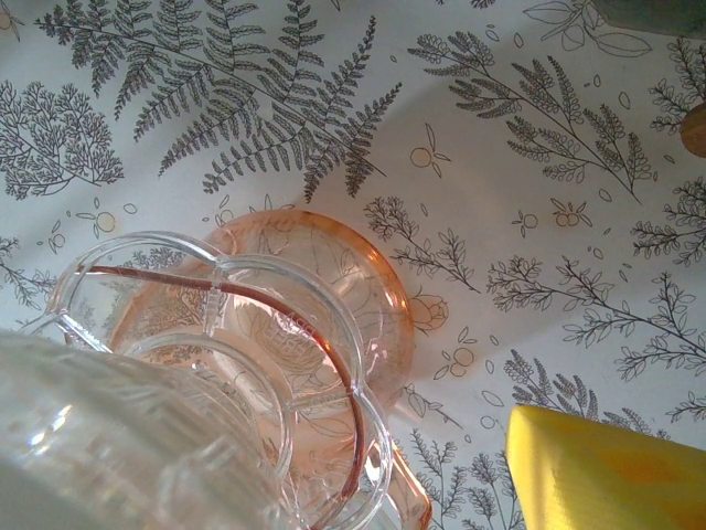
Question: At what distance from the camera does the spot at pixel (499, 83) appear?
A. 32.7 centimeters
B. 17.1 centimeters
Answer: B. 17.1 centimeters

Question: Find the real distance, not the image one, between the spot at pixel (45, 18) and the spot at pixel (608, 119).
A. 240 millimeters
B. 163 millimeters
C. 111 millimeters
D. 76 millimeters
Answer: A. 240 millimeters

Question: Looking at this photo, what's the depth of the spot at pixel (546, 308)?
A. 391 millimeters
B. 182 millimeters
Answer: B. 182 millimeters

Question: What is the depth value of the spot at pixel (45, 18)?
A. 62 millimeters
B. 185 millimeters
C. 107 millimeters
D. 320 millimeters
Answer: B. 185 millimeters

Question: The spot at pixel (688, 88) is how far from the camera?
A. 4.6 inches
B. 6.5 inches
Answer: B. 6.5 inches

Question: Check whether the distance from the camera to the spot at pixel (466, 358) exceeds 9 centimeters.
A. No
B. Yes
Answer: B. Yes

